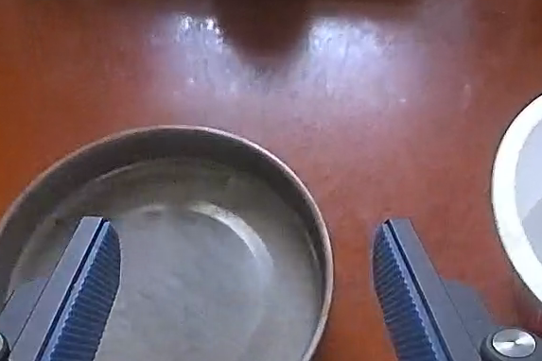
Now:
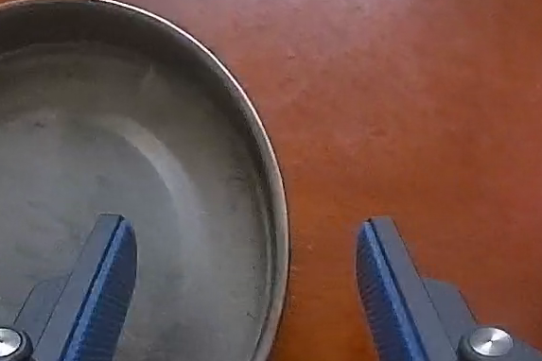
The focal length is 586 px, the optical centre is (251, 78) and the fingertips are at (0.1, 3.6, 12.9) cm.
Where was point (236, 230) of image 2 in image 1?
[297, 271]
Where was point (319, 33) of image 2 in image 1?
[344, 148]
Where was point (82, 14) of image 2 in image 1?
[180, 138]
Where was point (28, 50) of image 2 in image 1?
[141, 164]
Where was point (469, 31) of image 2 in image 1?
[447, 138]
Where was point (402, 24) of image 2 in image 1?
[401, 137]
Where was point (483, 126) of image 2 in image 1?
[456, 199]
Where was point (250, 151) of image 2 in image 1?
[304, 220]
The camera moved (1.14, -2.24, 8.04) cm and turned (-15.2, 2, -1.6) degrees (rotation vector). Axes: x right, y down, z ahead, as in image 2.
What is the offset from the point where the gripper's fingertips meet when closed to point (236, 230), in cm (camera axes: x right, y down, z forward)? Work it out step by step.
Match in image 1: (297, 271)
Lens distortion: small
Without the rotation = (297, 271) rotated by (15.2, -2, 1.6) degrees = (272, 110)
Shift in y = 110 − 230 = -120 px
Pixels from centre = 110 − 78 = 32 px
Depth = (focal length × move down − pixels from centre × move ahead) / shift = (586 × (-2.24) − 32 × 8.04) / (-120) = (-1312.64 − 257.28) / (-120) = -1569.92 / (-120) = 13.1 cm
Right of the camera = (x − centre x) × depth / focal length = (236 − 251) × 13.1 / 586 = -0.3 cm
Down from the camera = (y − centre y) × depth / focal length = (230 − 78) × 13.1 / 586 = 3.4 cm
From the fingertips = (right, down, depth) − fingertips = (-0.3, 3.4, 13.1) − (0.1, 3.6, 12.9) = (-0.4, -0.2, 0.2) cm
Between the fingers? yes
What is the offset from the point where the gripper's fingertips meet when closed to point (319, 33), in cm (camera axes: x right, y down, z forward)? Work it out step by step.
Match in image 1: (344, 148)
Lens distortion: small
Without the rotation = (344, 148) rotated by (15.2, -2, 1.6) degrees = (323, -6)
Shift in y = -6 − 33 = -39 px
Pixels from centre = -6 − 78 = -84 px
Depth = (focal length × move down − pixels from centre × move ahead) / shift = (586 × (-2.24) − (-84) × 8.04) / (-39) = (-1312.64 − (-675.36)) / (-39) = -637.28 / (-39) = 16.3 cm
Right of the camera = (x − centre x) × depth / focal length = (319 − 251) × 16.3 / 586 = 1.9 cm
Down from the camera = (y − centre y) × depth / focal length = (33 − 78) × 16.3 / 586 = -1.3 cm
From the fingertips = (right, down, depth) − fingertips = (1.9, -1.3, 16.3) − (0.1, 3.6, 12.9) = (1.8, -4.9, 3.4) cm
Between the fingers? no
